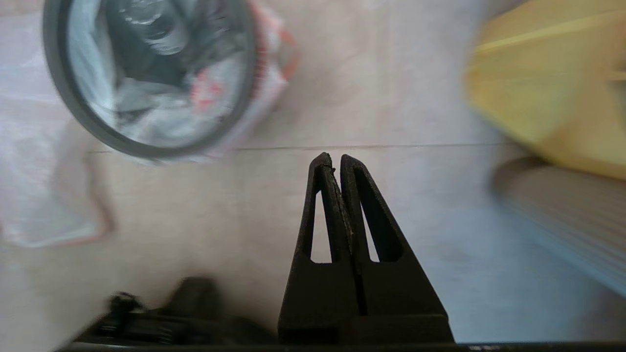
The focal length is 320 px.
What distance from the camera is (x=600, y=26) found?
0.339 metres

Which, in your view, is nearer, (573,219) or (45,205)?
(573,219)

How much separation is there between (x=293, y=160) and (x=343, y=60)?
0.221m

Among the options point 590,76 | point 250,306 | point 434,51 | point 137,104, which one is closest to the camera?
point 590,76

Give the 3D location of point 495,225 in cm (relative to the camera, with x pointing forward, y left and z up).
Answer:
(65.8, -37.8, -10.1)

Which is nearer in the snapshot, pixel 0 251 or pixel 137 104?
pixel 137 104

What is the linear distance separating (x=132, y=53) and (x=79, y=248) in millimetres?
547

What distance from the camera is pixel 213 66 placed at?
1.324 feet

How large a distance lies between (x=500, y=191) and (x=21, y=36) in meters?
0.894

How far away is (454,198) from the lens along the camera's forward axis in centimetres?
65.3

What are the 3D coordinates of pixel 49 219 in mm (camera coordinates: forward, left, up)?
(629, 536, -85)

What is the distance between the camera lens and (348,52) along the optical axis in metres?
0.608

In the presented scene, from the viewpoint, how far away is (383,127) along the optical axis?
634 millimetres

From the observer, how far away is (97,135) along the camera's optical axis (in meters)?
0.389

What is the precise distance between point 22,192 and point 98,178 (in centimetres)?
13.1

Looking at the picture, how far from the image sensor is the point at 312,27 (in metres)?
0.604

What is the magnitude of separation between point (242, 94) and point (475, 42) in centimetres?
46.4

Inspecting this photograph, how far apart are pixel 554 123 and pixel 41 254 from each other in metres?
1.084

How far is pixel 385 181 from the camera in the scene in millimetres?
655

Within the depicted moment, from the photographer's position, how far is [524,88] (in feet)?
1.577

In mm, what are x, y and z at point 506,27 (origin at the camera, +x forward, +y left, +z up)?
(472, -290, 227)

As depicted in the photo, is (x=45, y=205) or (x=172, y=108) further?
(x=45, y=205)

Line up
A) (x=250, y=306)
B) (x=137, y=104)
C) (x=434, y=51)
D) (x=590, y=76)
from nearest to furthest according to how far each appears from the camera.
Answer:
(x=590, y=76) → (x=137, y=104) → (x=434, y=51) → (x=250, y=306)
